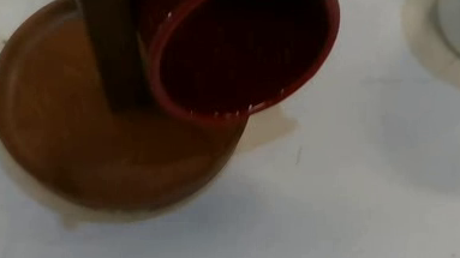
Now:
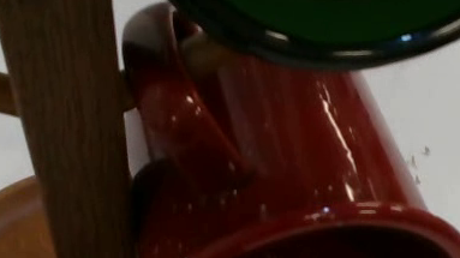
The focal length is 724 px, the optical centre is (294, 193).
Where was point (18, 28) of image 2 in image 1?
out of view
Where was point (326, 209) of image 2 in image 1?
out of view
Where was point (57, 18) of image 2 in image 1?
out of view
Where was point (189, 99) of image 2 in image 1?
out of view
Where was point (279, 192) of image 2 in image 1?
out of view
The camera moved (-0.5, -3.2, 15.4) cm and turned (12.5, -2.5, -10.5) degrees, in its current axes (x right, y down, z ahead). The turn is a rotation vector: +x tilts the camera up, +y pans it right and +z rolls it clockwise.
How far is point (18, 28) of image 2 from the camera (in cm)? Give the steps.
Same point in image 1: out of view, so can't triangulate
Depth by eye ≈ 14.8 cm
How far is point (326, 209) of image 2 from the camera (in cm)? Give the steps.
Same point in image 1: out of view, so can't triangulate
Depth by eye ≈ 17.4 cm
